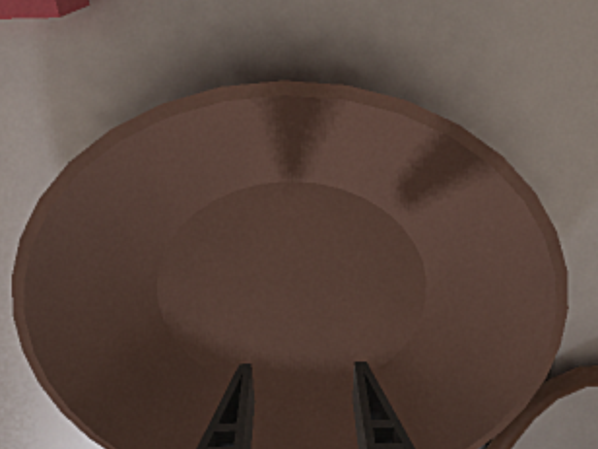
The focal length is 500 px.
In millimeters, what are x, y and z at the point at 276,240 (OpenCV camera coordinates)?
(-6, 4, 142)

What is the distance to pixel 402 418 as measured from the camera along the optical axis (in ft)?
0.551

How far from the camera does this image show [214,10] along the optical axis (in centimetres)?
11.4

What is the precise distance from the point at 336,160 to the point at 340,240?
0.091 ft

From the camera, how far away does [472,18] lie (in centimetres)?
11.5

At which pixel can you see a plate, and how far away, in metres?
[288, 282], 0.150 metres

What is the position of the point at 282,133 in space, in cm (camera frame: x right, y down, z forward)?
(-0.4, -2.1, 11.3)

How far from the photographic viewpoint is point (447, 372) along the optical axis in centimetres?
15.9

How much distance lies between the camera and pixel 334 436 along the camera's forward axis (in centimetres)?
17.4

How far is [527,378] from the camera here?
14.5 cm

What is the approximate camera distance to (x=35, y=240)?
0.119 m

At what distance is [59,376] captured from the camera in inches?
5.71
